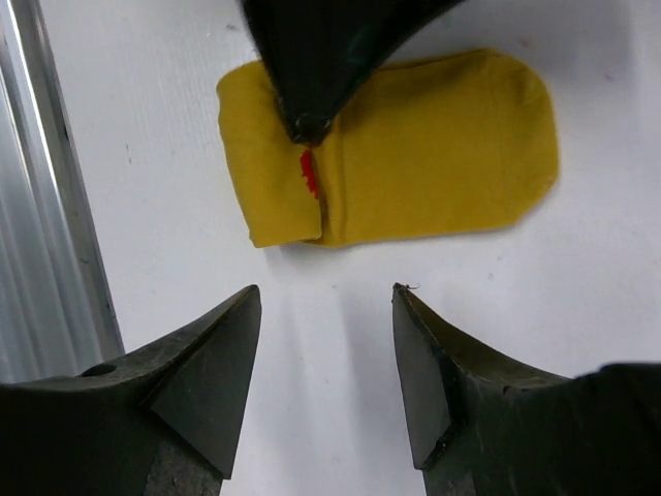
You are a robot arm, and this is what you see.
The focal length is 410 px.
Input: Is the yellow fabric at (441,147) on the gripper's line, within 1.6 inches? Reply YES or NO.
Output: NO
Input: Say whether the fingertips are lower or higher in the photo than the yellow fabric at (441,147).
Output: lower
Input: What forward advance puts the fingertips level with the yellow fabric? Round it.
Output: 3 inches
